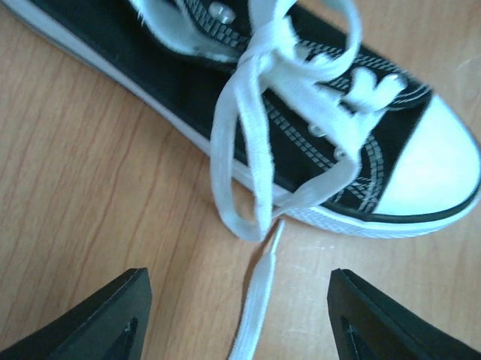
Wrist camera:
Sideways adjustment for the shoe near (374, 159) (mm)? right 59
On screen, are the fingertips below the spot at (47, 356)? no
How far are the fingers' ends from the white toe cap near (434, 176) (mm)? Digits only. 105
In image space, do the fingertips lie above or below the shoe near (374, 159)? below
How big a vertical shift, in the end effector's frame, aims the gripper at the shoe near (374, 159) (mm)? up 26
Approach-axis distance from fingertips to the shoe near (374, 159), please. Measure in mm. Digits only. 49
